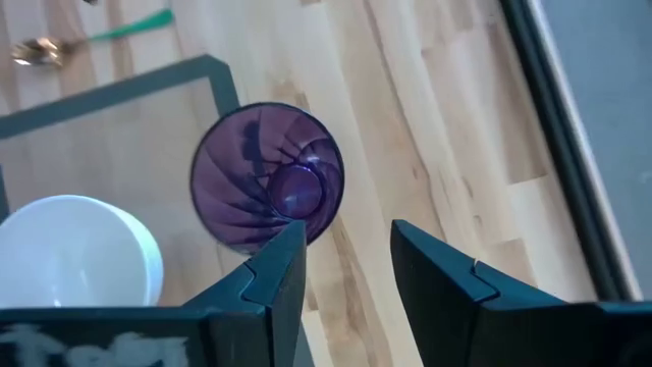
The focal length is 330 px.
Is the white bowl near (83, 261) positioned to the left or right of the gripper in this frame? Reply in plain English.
For the white bowl, it's left.
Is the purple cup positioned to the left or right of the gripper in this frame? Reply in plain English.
For the purple cup, it's left.
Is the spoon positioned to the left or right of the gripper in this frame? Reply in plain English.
For the spoon, it's left.
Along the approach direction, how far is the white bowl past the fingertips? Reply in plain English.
Close to 7.1 inches.
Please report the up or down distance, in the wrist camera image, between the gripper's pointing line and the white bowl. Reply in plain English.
Moving 5.2 inches down aligns it.
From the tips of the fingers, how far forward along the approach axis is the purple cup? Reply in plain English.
Estimated 3.4 inches.
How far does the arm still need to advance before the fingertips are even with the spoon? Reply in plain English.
11.7 inches along the approach axis.
